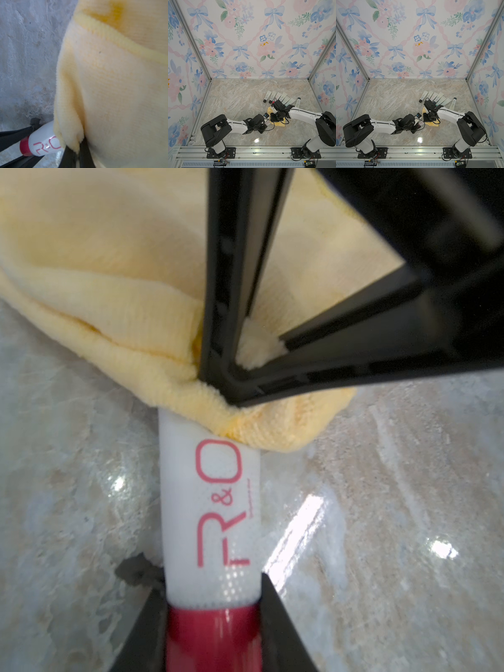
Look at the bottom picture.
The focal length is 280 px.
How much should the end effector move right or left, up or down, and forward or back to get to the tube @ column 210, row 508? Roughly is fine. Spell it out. left two millimetres, then up thirty-two millimetres, then back two millimetres
